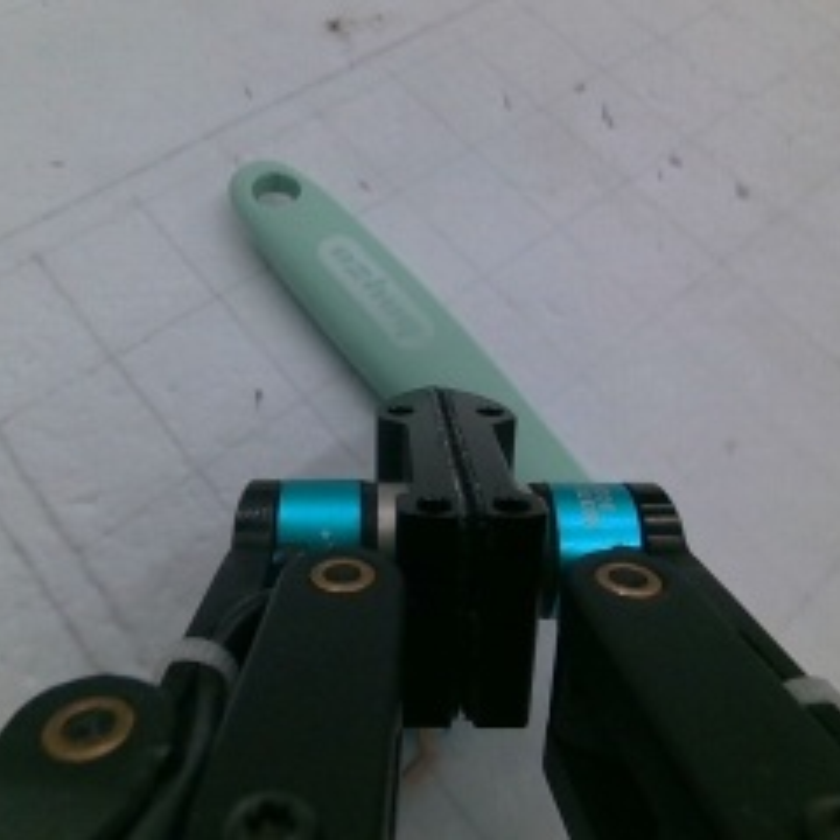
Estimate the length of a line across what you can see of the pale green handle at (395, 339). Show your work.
Physical size ≈ 1.8 cm
Opposite edges: (359, 373), (436, 302)
Apparent size = √((436 - 359)² + (373 - 302)²) = 105 px
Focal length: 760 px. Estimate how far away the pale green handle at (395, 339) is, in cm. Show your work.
Depth = focal length × physical size / apparent size = 760 × 1.8 / 105 = 13.0 cm
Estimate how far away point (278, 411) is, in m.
0.118
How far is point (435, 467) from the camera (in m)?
0.083
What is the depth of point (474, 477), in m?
0.080
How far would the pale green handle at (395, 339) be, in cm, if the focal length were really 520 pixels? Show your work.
Depth = focal length × physical size / apparent size = 520 × 1.8 / 105 = 8.9 cm
